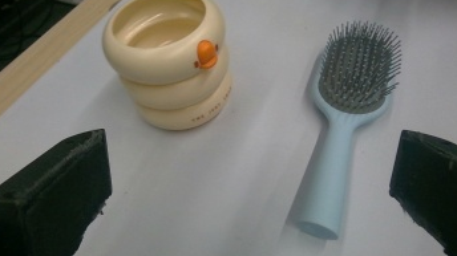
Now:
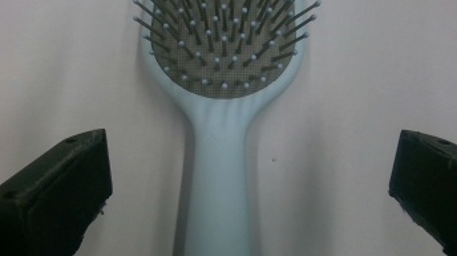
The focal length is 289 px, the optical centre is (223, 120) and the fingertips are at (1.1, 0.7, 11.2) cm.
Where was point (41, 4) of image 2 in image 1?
[264, 62]
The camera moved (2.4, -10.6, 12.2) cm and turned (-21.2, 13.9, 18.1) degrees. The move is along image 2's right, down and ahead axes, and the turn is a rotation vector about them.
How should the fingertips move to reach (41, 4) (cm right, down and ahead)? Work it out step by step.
In image 1: (264, 62)
Lens distortion: small
Without the rotation = (264, 62) rotated by (21.2, -13.9, -18.1) degrees = (152, -64)
Disparity in x = 152 − 41 = 111 px
Pixels from centre = 152 − 223 = -71 px
Depth = (focal length × move right − pixels from centre × move ahead) / disparity = (289 × 2.4 − (-71) × 12.2) / 111 = (693.6 − (-866.2)) / 111 = 1559.8 / 111 = 14.1 cm
Right of the camera = (x − centre x) × depth / focal length = (41 − 223) × 14.1 / 289 = -8.9 cm
Down from the camera = (y − centre y) × depth / focal length = (4 − 120) × 14.1 / 289 = -5.7 cm
From the fingertips = (right, down, depth) − fingertips = (-8.9, -5.7, 14.1) − (1.1, 0.7, 11.2) = (-10.0, -6.4, 2.9) cm
If I closed now, would that point be between the fingertips? no
